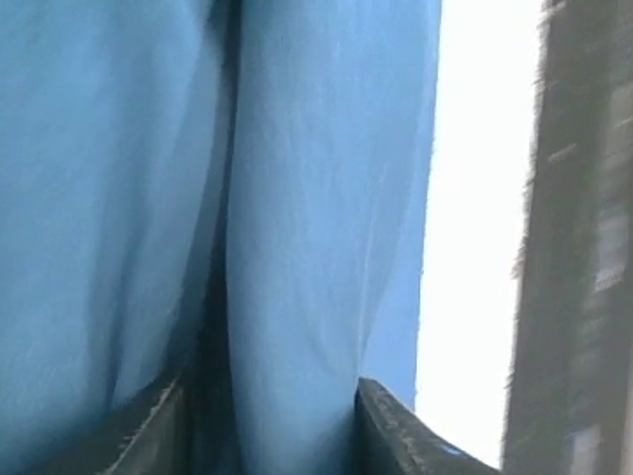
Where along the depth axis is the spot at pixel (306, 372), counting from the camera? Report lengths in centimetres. Roughly 12.7 cm.
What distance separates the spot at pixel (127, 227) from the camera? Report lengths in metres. Roughly 0.127 m.
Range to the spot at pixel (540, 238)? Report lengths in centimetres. The camera is 26.2 cm from the spot at pixel (540, 238).
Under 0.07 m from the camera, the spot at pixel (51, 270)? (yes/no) no
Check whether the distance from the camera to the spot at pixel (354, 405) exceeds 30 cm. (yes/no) no
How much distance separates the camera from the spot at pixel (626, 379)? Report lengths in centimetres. It's about 32.4 cm away.
